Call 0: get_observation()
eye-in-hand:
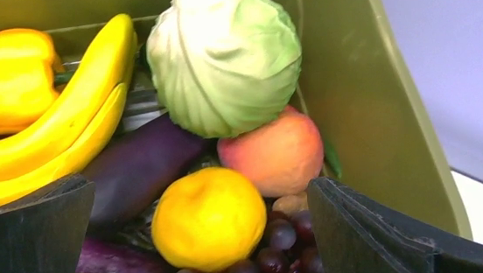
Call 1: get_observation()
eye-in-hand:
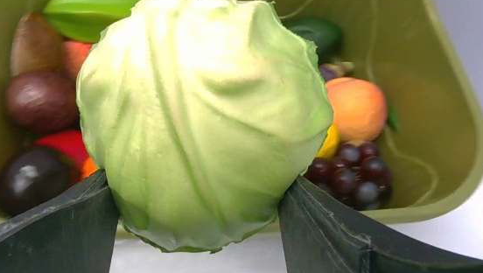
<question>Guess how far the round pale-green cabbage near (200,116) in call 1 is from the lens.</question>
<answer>Roughly 107 mm from the viewpoint.</answer>
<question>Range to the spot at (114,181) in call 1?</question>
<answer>Roughly 118 mm.</answer>
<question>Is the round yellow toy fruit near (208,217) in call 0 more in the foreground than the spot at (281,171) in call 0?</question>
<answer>Yes.</answer>
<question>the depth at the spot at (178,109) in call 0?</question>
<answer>It's roughly 230 mm from the lens.</answer>
